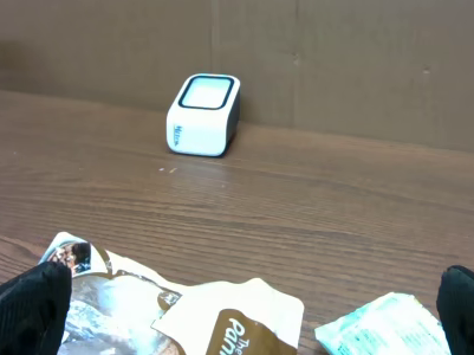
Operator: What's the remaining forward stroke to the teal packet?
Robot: 4.5 inches
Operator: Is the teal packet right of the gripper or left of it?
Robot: right
